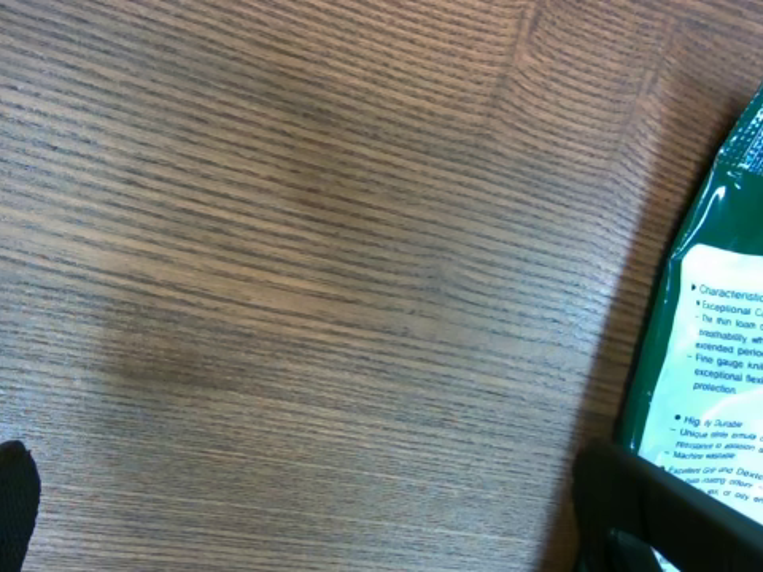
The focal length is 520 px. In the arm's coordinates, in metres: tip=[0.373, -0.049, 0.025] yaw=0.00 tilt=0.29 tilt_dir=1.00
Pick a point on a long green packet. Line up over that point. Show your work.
Long green packet: pixel (716, 421)
Going straight down, the gripper lands at: (278, 387)
Offset right in the image ≈ 0.119 m
Offset up in the image ≈ -0.012 m
Image right, in the arm's axes = (cos(yaw), sin(yaw)) = (cos(0.00), sin(0.00)) = (1.000, 0.000)
Image up, in the arm's axes = (-sin(yaw), cos(yaw)) = (0.000, 1.000)
Move = offset right · image right + offset up · image up = 0.119 · (1.000, 0.000) + (-0.012) · (0.000, 1.000) = (0.119, -0.012) m
Goal = tip + move = (0.373, -0.049) + (0.119, -0.012) = (0.492, -0.061) m
Distance to move = √(0.119² + (-0.012)²) = 0.120 m
Lined up already (within 0.02 m)? 0.120 ≥ 0.02, so no
